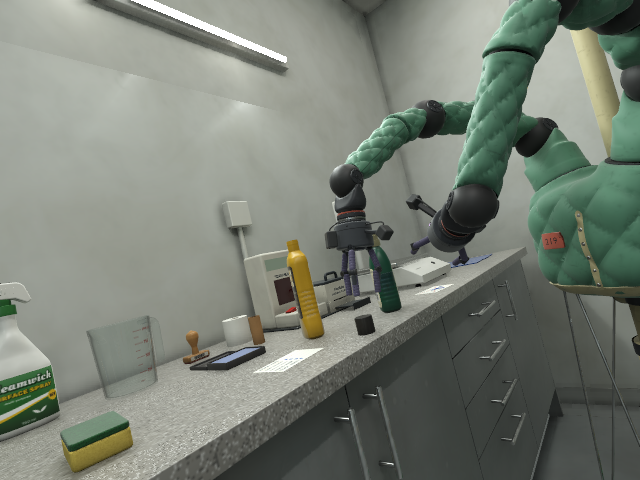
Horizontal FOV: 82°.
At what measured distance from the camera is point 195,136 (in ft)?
4.145

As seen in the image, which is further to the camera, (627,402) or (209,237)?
(627,402)

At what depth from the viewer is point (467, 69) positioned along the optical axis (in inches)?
87.23

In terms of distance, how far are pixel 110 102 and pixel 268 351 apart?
84.3cm

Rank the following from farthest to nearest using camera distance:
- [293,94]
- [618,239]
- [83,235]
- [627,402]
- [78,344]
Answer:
1. [627,402]
2. [293,94]
3. [83,235]
4. [78,344]
5. [618,239]

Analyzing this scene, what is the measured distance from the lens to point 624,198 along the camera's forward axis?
74.1 cm

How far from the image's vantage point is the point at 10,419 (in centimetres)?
63.0

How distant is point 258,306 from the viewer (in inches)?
45.97

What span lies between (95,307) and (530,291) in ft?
7.043

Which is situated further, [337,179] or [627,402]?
[627,402]

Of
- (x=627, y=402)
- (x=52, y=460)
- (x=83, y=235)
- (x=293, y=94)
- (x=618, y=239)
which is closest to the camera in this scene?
(x=52, y=460)

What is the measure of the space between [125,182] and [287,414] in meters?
0.840

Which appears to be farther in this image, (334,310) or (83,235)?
(334,310)

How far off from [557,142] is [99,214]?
4.096 ft

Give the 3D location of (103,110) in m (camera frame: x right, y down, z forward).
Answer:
(-0.612, -0.366, 1.042)

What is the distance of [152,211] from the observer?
108.5 centimetres

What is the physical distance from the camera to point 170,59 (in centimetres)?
125.6

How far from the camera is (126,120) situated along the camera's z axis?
1.087 metres

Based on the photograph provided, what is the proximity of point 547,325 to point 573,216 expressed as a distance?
152.3 centimetres

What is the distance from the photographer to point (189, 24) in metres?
1.309

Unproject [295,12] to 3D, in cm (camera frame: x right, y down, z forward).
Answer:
(-12.8, -118.9, 192.6)

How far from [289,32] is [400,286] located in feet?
4.500

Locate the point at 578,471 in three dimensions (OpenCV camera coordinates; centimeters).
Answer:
(106.3, 95.2, 151.6)
